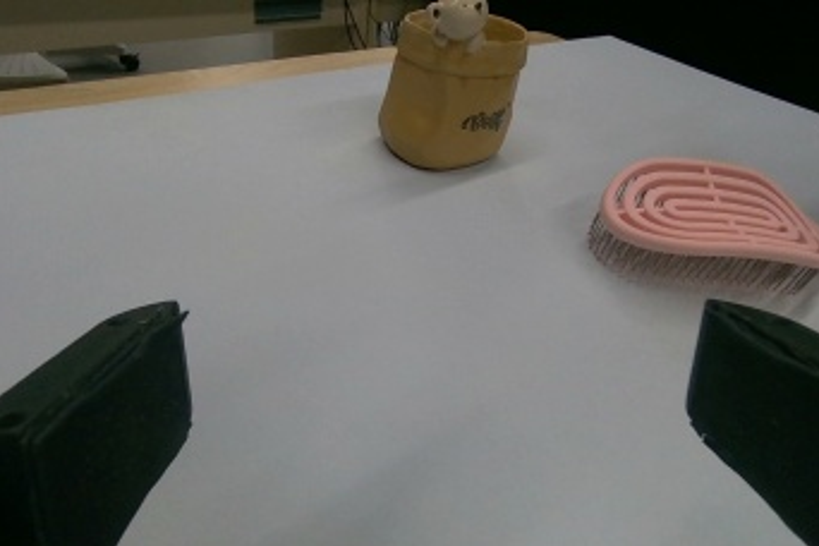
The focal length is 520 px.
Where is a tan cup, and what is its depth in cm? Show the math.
Location: (451, 89)
Endpoints: (391, 75), (512, 104)
Apparent span = √((512 - 391)² + (104 - 75)²) = 124 px
Physical span ≈ 7.6 cm
Depth = focal length · physical span / apparent span = 520 · 7.6 / 124 = 31.9 cm
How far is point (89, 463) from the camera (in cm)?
6.3
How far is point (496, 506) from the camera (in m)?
0.164
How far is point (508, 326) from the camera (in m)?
0.227
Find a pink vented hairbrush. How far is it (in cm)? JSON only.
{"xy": [698, 223], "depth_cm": 25.4}
